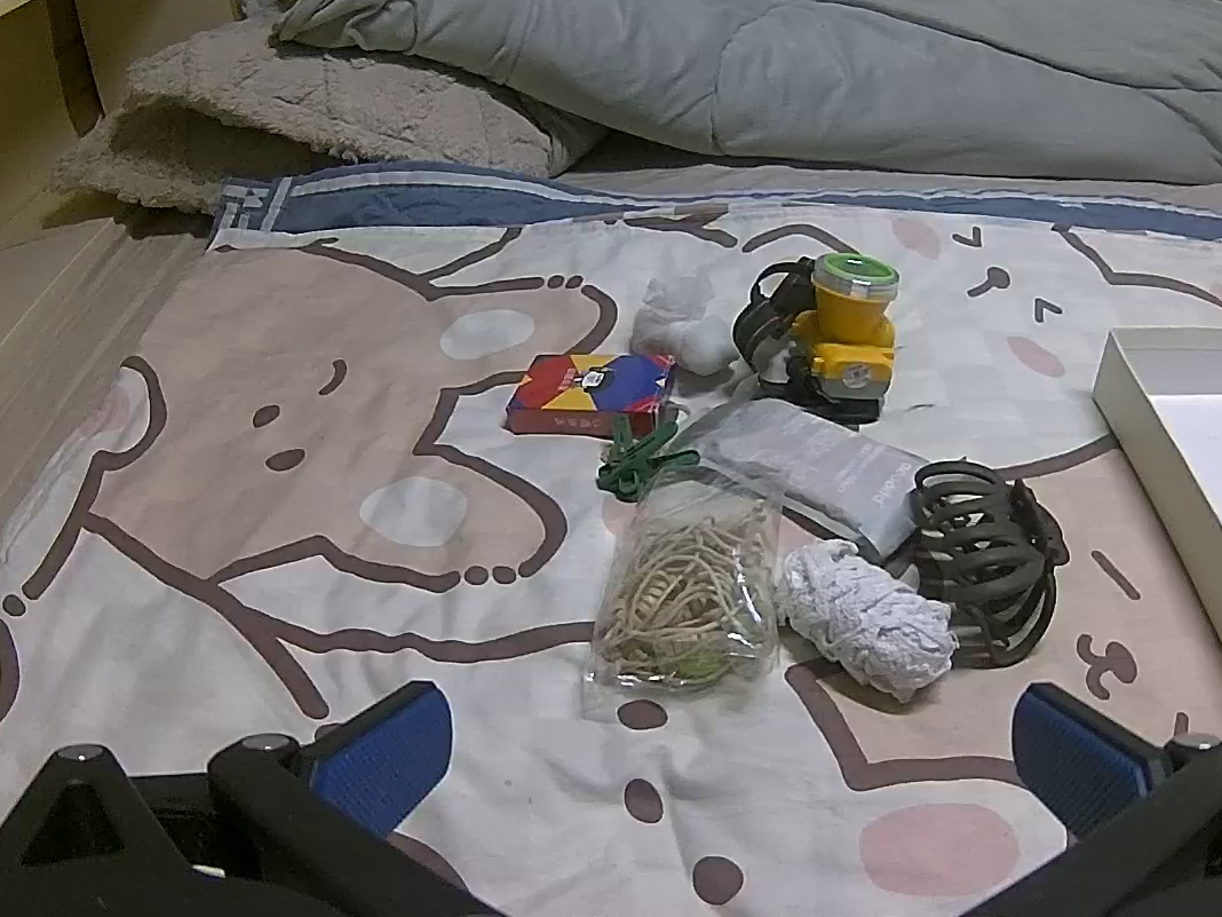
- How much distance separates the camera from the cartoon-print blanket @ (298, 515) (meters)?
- 0.42 m
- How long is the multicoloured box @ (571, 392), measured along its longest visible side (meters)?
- 0.09 m
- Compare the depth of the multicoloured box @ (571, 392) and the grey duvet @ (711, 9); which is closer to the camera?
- the multicoloured box
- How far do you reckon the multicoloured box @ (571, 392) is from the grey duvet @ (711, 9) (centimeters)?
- 49 cm
